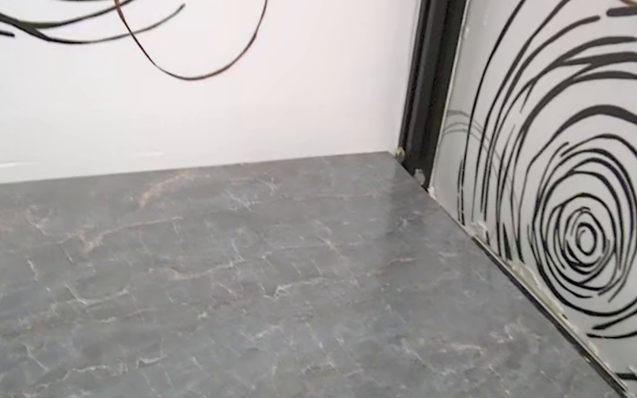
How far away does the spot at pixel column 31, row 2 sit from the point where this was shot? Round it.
The spot at pixel column 31, row 2 sits about 43cm away.
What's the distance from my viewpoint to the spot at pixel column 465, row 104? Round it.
I'd say 51cm.
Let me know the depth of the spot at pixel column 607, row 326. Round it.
It's 36cm away.
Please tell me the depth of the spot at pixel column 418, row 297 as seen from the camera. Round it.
Close to 34cm.
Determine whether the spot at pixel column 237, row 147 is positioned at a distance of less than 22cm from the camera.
No.
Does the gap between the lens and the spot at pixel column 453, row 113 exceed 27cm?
Yes.
